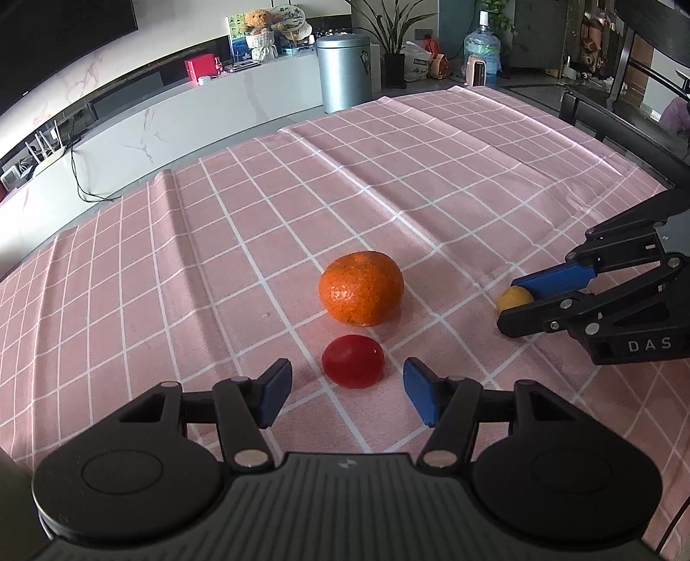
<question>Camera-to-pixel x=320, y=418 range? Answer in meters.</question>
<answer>About 0.16 meters</answer>
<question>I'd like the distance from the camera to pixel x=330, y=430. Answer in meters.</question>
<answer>About 0.15 meters</answer>
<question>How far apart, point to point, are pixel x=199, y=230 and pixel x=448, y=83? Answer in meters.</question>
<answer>About 2.14 meters</answer>
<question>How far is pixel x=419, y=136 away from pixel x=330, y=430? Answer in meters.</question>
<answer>About 0.33 meters</answer>
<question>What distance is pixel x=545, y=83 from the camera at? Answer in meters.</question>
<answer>About 2.08 meters</answer>
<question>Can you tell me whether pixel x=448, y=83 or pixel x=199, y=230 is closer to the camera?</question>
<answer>Pixel x=199, y=230</answer>
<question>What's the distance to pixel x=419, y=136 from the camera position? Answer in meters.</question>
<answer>About 0.35 meters</answer>
